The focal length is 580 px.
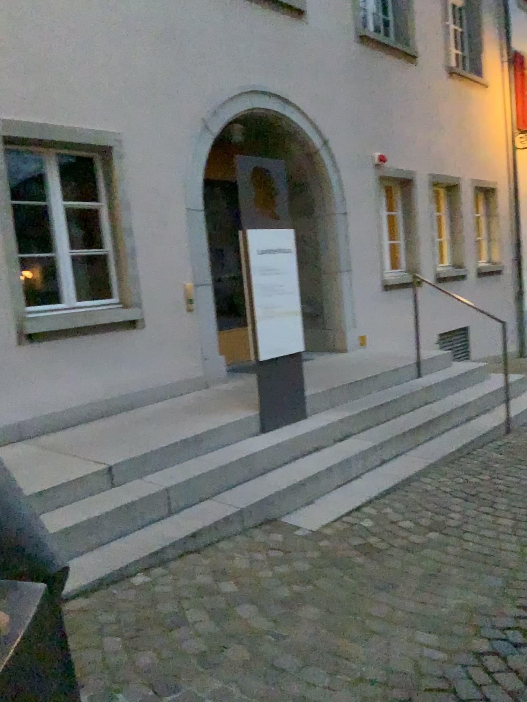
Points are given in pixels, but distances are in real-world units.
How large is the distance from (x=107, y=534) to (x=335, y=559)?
1.18 meters

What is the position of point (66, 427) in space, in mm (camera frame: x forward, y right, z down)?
(4434, -1490, 641)

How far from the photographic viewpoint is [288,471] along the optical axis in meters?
3.90

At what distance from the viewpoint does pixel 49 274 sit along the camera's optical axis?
15.0 feet

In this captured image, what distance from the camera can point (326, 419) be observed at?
4.44 m

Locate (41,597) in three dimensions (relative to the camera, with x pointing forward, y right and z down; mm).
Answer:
(1091, -413, 475)

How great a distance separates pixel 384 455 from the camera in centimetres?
444

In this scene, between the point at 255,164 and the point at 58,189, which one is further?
the point at 58,189

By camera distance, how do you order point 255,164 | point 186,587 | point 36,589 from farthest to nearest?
point 255,164
point 186,587
point 36,589

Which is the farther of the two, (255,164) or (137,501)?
(255,164)

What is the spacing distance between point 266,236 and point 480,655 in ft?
9.76

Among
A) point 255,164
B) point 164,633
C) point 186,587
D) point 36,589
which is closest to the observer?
point 36,589

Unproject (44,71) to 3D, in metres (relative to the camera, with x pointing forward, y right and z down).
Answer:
(4.38, -1.64, -2.04)

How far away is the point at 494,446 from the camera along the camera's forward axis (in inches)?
185

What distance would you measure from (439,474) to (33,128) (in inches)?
154

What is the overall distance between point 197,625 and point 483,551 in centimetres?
158

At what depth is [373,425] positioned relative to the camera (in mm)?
4871

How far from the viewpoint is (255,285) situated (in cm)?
423

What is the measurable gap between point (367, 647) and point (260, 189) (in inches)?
122

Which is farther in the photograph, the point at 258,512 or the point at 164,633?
the point at 258,512

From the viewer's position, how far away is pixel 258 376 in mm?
4332

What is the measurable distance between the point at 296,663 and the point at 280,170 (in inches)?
134

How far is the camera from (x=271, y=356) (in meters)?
4.32
